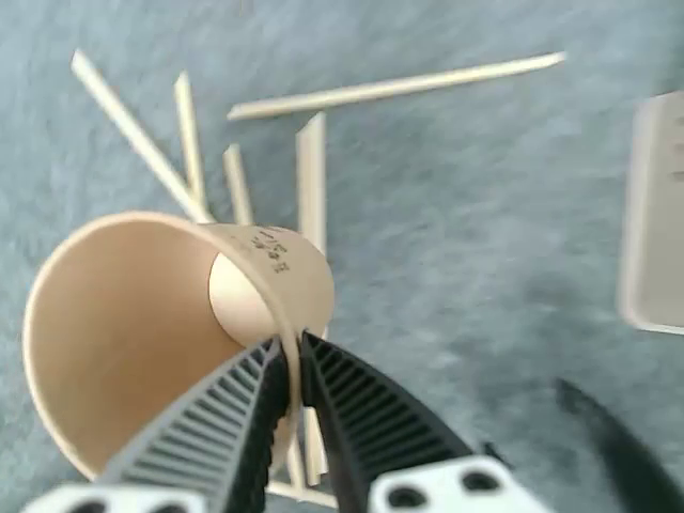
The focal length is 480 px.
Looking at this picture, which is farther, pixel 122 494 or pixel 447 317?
pixel 447 317

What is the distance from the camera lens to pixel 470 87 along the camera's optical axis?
0.26 meters

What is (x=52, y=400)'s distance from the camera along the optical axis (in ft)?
0.42

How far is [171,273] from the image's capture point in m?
0.17

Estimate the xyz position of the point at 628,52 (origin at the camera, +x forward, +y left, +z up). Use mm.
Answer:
(266, -164, 108)

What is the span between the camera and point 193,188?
0.814 ft

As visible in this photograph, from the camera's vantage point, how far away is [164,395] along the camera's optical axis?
0.16 m

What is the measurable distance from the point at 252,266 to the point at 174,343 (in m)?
0.07

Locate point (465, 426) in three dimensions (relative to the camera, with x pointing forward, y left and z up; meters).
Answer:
(0.265, -0.073, -0.096)

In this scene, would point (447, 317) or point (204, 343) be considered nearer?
point (204, 343)

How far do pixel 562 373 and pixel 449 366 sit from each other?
6.2 cm

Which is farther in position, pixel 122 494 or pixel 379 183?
pixel 379 183

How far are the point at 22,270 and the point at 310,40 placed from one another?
0.19 metres

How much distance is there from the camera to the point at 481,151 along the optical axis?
0.26m

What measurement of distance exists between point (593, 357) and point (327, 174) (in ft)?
0.57

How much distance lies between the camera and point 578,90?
266mm

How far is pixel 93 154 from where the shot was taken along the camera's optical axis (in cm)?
24.5
